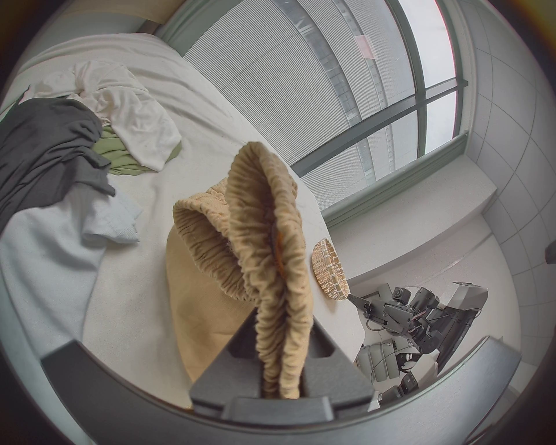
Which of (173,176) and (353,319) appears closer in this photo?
(173,176)

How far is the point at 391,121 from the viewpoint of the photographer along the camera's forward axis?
3.319 feet

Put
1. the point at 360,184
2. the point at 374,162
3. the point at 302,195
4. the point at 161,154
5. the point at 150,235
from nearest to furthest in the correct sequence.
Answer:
1. the point at 150,235
2. the point at 161,154
3. the point at 302,195
4. the point at 374,162
5. the point at 360,184

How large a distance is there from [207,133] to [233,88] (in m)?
0.781

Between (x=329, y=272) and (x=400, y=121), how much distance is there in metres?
1.680

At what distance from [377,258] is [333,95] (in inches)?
73.97

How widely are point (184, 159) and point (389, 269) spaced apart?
8.410ft

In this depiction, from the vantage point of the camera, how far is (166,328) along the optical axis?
13.0cm

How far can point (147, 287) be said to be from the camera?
13.8 centimetres

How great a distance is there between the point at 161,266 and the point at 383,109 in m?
1.837

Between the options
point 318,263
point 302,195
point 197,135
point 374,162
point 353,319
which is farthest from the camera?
point 374,162

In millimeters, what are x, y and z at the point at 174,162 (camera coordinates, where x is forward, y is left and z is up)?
(253, 207, 122)

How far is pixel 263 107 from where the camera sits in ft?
3.117

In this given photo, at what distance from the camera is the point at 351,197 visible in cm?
168.8

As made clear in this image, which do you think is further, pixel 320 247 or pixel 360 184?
pixel 360 184

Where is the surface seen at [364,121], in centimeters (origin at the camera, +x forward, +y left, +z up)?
(112.2, -82.1, 95.6)

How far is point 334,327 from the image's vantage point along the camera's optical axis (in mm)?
485

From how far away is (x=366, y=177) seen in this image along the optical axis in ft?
5.099

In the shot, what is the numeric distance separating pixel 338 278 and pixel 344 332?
25.8cm

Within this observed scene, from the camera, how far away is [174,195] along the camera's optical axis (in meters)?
0.228

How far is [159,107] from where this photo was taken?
0.689ft

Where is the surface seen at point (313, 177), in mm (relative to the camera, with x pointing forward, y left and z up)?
(1475, -370, 460)

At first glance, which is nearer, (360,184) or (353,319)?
(353,319)
